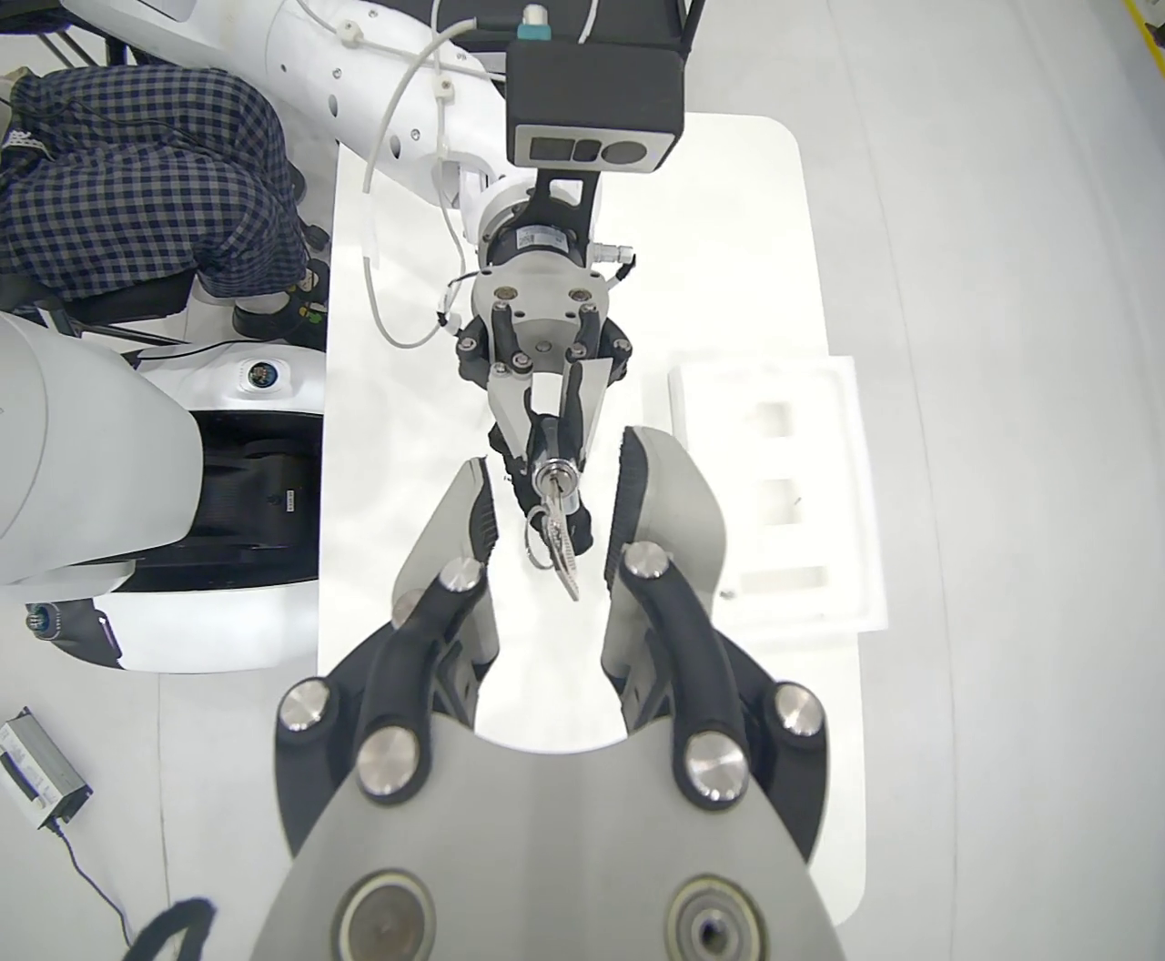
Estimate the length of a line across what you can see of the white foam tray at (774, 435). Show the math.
Physical size ~ 29.9 cm
Opposite edges: (760, 362), (795, 637)
Size in the image = sqrt((795 - 760)**2 + (637 - 362)**2) = 277 px
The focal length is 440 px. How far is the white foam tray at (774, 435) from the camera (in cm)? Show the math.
Distance from the camera = focal length * physical size / size in the image = 440 * 29.9 / 277 = 47.5 cm
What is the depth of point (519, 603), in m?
0.47
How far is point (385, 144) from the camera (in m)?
0.28
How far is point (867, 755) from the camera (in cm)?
104.3
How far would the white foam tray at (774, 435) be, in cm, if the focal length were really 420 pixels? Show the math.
Distance from the camera = focal length * physical size / size in the image = 420 * 29.9 / 277 = 45.3 cm
